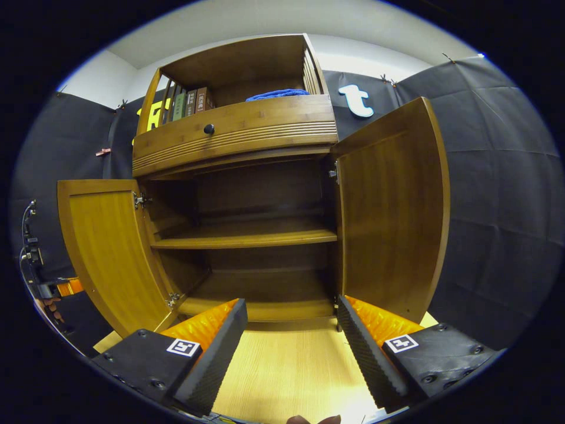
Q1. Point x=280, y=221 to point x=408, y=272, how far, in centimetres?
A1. 52.0

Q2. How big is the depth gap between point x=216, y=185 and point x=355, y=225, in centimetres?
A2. 42.2

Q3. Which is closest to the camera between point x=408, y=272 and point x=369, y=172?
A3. point x=408, y=272

